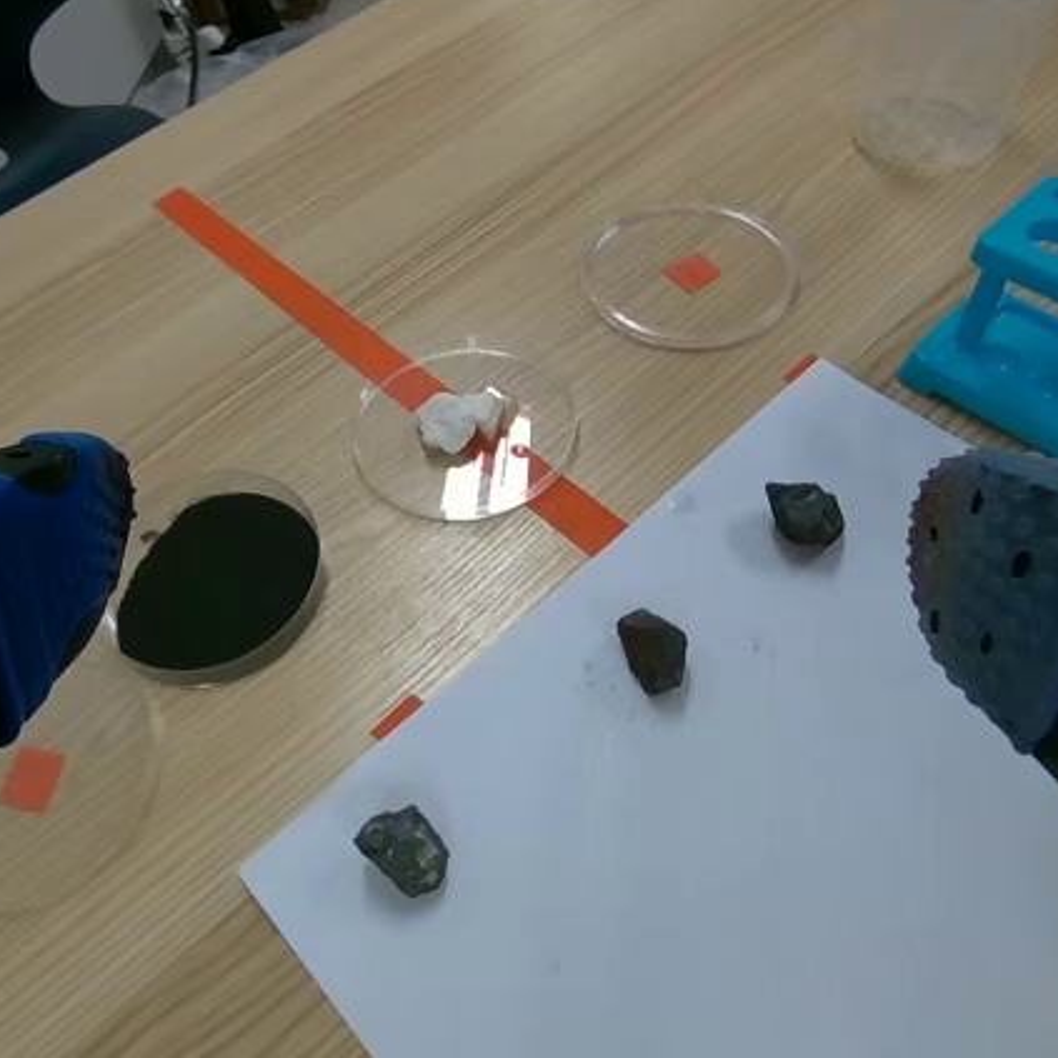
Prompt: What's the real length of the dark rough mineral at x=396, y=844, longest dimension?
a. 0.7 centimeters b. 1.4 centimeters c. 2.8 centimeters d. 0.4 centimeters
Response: c

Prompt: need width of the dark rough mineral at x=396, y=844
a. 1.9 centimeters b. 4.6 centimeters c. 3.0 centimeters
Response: a

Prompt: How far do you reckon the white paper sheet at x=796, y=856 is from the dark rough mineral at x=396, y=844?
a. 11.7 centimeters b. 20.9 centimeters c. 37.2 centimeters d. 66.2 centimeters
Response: a

